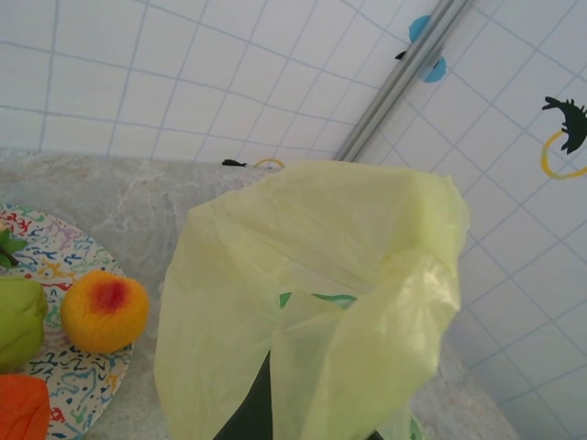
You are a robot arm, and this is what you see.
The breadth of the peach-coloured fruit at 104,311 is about 63 millimeters.
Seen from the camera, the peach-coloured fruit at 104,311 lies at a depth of 267 millimeters.
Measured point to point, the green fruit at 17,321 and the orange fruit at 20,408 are 56 millimeters apart.
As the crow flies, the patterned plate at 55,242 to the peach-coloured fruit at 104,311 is 128 millimeters.
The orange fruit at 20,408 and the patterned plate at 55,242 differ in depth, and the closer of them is the orange fruit.
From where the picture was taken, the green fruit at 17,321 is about 234 millimeters away.
